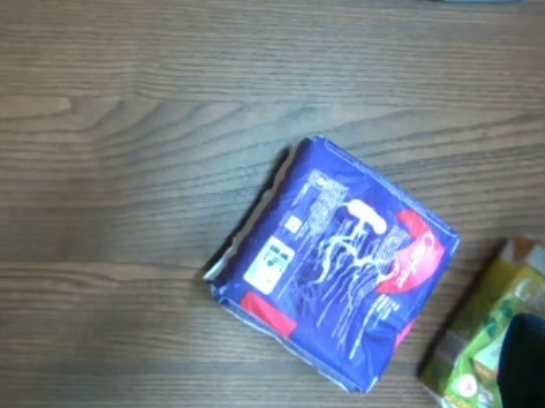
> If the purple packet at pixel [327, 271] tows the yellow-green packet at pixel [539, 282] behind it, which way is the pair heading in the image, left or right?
left
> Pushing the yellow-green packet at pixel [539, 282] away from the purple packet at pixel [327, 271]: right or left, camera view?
right
